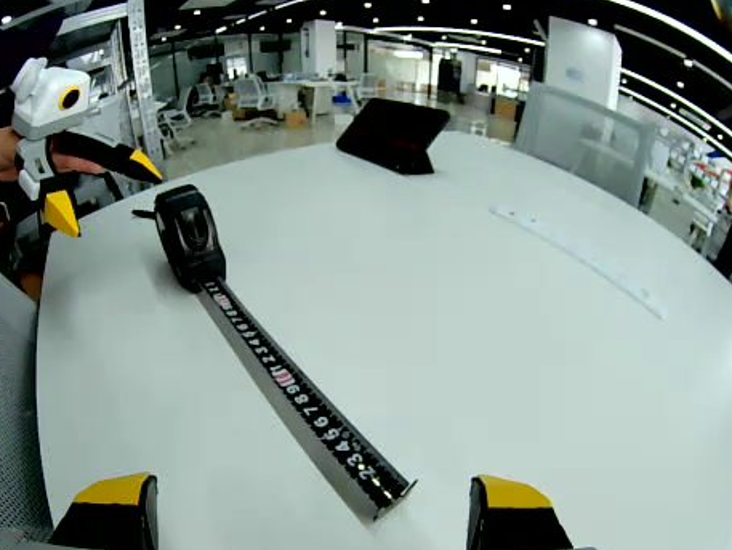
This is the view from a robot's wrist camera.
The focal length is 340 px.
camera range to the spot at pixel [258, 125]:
3.958 metres.
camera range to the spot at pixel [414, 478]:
0.160 metres.
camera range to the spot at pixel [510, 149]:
0.855 metres.
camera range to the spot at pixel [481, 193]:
0.515 metres.
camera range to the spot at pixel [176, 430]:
0.168 metres.
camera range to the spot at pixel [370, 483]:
0.146 metres.
